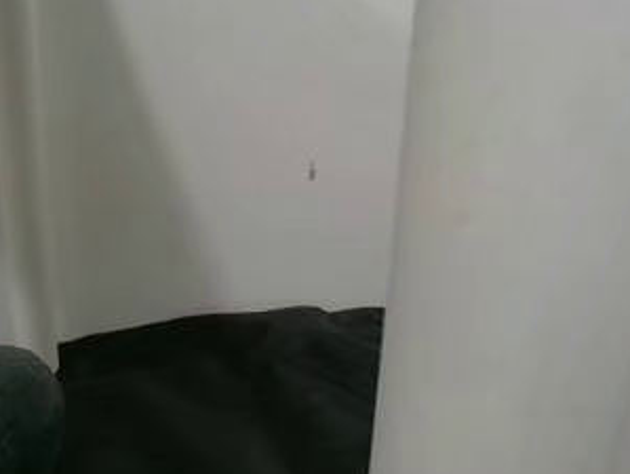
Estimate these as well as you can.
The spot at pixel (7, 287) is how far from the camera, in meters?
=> The camera is 0.556 meters from the spot at pixel (7, 287).
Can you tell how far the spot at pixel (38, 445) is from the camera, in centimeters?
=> Its depth is about 8.3 centimeters.
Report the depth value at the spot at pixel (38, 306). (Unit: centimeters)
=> I'd estimate 56.5 centimeters.
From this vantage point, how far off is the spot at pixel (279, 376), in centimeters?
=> About 60.9 centimeters.
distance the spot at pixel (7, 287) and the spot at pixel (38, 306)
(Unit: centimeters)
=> They're about 2.5 centimeters apart.
